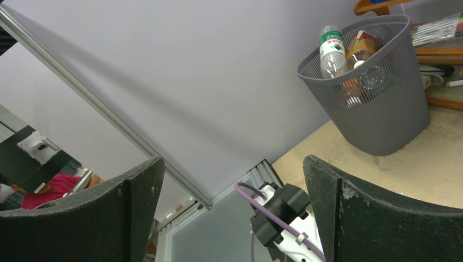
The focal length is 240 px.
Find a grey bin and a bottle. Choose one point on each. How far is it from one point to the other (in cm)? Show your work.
Grey bin: at (381, 124), depth ≈ 58.9 cm
Bottle: at (333, 67), depth ≈ 58.4 cm
Gap across the image ≈ 18.8 cm
Depth gap = 58.9 − 58.4 = 0.5 cm
Distance = √(gap across the image² + depth gap²) = √(18.8² + 0.5²) = 18.8 cm
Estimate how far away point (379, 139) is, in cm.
62.0
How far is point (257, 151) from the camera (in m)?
0.97
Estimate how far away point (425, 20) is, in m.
0.71
